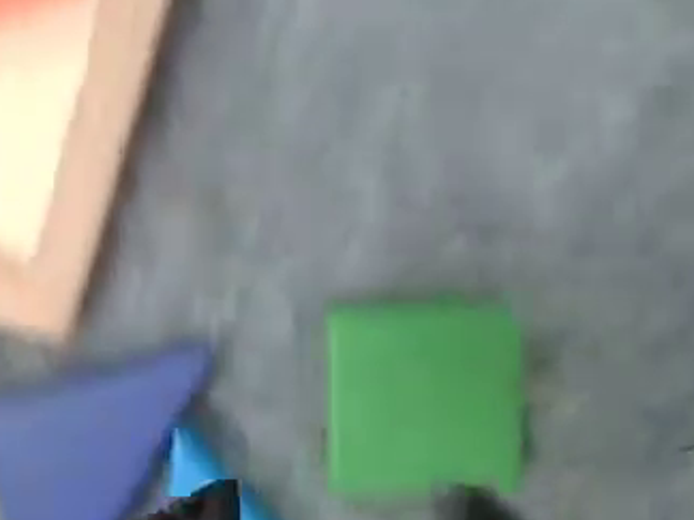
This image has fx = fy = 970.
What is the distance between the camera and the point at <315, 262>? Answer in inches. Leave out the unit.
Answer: 7.0
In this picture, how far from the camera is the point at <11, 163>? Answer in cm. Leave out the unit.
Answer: 16.5
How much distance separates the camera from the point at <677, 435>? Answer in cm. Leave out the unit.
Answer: 19.1
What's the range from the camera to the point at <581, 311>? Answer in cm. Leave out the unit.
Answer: 18.4
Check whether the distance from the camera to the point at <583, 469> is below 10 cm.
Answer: No
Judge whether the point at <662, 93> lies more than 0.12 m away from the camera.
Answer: Yes
